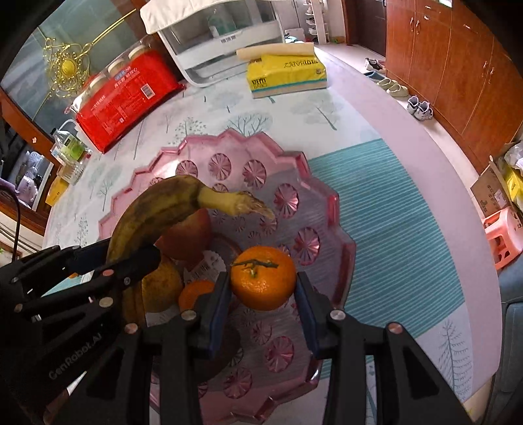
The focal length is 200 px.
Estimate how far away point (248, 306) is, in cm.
10.8
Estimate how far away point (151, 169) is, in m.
0.209
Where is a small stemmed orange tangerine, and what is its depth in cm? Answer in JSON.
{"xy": [263, 278], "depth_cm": 10.3}
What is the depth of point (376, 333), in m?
0.066
